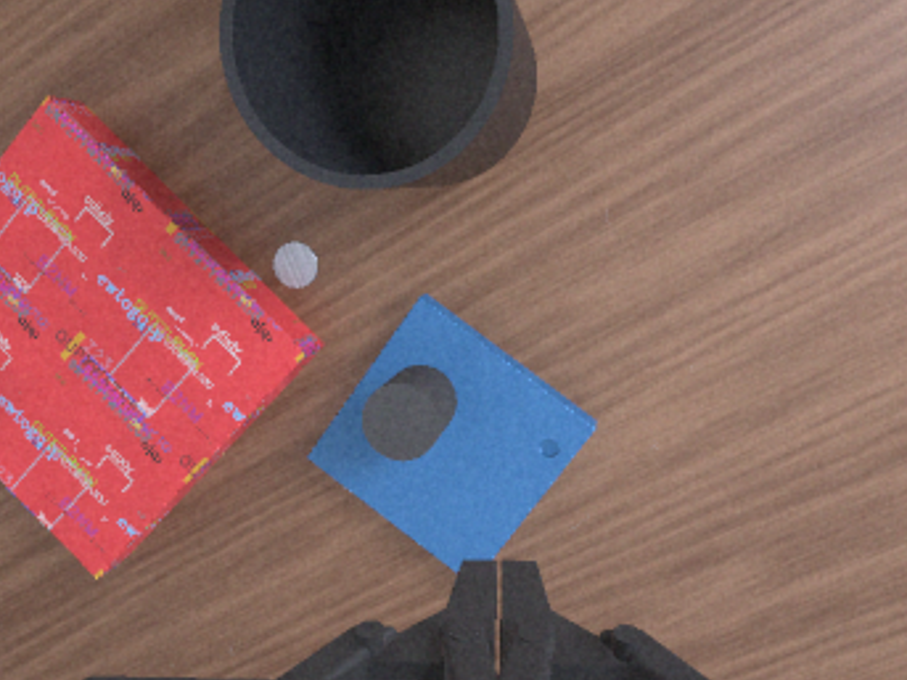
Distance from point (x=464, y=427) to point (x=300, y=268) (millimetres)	103
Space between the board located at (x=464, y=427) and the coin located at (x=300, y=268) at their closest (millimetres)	45
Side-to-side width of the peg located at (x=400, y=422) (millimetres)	32
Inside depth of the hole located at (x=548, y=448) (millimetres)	3
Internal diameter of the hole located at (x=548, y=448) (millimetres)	8
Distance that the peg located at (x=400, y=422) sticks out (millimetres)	33
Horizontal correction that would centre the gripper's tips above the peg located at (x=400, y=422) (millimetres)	62
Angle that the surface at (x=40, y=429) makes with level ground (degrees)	0
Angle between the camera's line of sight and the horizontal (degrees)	74
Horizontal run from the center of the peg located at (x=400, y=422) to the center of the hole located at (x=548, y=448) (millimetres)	59
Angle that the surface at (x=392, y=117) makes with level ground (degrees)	0
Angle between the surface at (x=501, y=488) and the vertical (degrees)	90
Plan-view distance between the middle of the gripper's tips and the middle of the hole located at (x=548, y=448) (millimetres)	32
